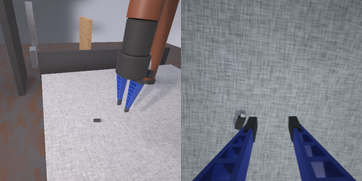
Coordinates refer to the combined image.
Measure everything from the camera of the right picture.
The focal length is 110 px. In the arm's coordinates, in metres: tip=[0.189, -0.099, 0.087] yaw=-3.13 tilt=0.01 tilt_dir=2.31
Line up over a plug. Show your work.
Plug: at (240, 121)
Going straight down, the gripper lands at: (272, 94)
Offset right in the picture ~ -0.059 m
Offset up in the picture ~ -0.049 m
Picture right, in the arm's axes = (cos(yaw), sin(yaw)) = (cos(-3.13), sin(-3.13)) = (-1.000, -0.012)
Picture up, in the arm's axes = (-sin(yaw), cos(yaw)) = (0.012, -1.000)
Move = offset right * picture right + offset up * picture up = -0.059 * (-1.000, -0.012) + (-0.049) * (0.012, -1.000) = (0.058, 0.050) m
Goal = tip + move = (0.189, -0.099) + (0.058, 0.050) = (0.247, -0.049) m
Distance to move = sqrt(0.058**2 + 0.050**2) = 0.077 m
Lined up before moving (within 0.02 m)? 0.077 >= 0.02, so no
